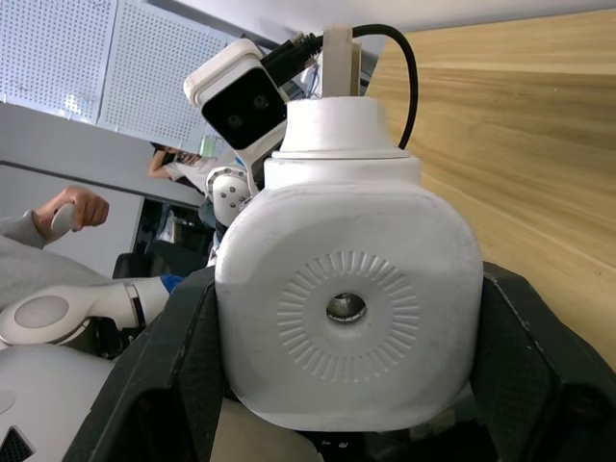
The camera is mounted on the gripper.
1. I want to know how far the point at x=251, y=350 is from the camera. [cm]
approx. 8.0 cm
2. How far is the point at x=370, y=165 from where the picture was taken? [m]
approx. 0.078 m
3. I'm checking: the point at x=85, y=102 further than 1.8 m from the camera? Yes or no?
no
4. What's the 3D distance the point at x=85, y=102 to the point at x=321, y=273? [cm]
approx. 140.9 cm
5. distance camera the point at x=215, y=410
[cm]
approx. 7.6 cm
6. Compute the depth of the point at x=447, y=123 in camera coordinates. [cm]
approx. 46.8 cm
